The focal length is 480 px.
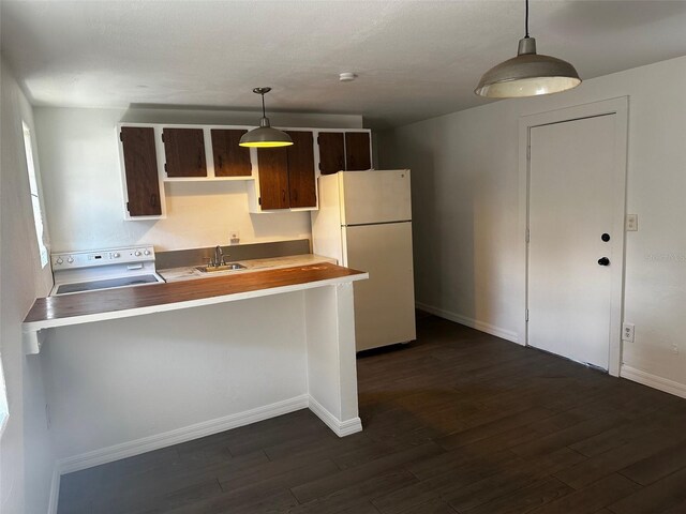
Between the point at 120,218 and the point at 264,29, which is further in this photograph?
the point at 120,218

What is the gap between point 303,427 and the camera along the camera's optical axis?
3.05 meters

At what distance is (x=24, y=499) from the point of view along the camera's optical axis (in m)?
1.75

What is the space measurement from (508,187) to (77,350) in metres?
3.62

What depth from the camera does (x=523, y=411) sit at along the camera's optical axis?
3.15m

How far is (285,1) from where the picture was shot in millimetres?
1898

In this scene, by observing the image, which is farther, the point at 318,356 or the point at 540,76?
the point at 318,356

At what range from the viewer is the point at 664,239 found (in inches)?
127

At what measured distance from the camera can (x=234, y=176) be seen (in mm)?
4145

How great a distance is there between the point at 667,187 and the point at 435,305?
278cm

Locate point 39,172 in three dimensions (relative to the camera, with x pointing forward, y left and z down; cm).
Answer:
(367, 233, -65)

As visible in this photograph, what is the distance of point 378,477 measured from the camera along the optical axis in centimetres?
251

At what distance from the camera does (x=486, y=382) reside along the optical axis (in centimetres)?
362

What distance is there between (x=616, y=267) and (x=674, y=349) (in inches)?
25.9

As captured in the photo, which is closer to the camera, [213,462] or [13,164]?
[13,164]

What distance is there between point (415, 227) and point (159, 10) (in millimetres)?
4165

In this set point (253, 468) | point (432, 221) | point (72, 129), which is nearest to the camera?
point (253, 468)

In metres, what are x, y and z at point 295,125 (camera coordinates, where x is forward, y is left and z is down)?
(4.67, 0.47, -1.28)

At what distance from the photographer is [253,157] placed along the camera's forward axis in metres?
4.19

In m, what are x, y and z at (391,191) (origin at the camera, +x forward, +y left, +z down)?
(4.29, -0.44, -0.59)

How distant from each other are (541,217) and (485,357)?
1.29 metres

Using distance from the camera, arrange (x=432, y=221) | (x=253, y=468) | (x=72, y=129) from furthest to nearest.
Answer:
1. (x=432, y=221)
2. (x=72, y=129)
3. (x=253, y=468)

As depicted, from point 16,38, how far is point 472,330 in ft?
14.1
